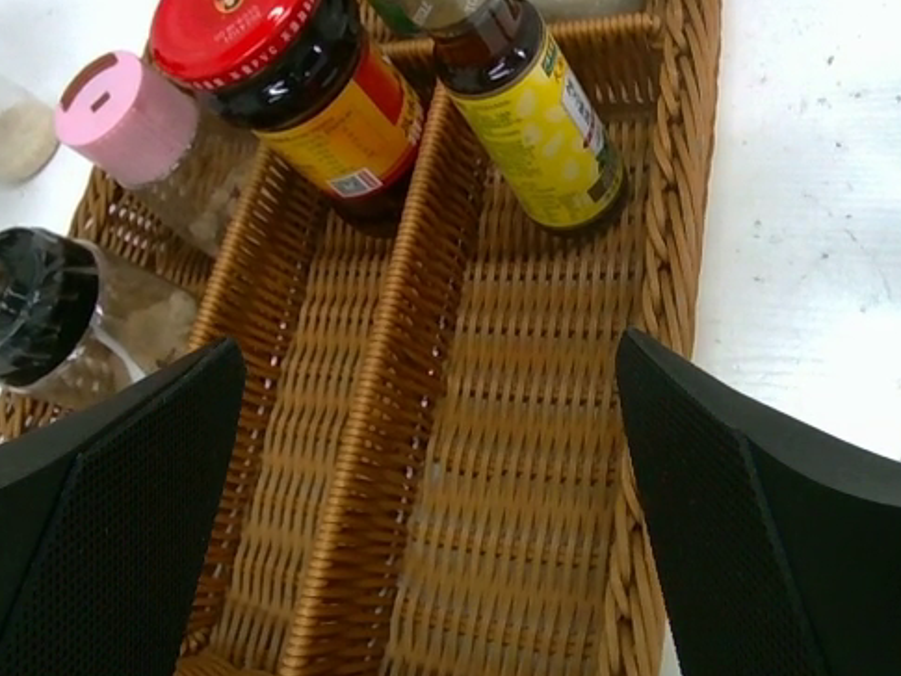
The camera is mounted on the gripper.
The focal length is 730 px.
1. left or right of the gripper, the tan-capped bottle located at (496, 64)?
right
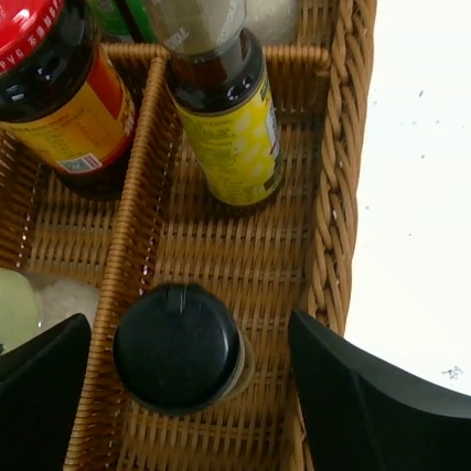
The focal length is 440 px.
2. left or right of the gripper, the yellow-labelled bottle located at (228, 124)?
right
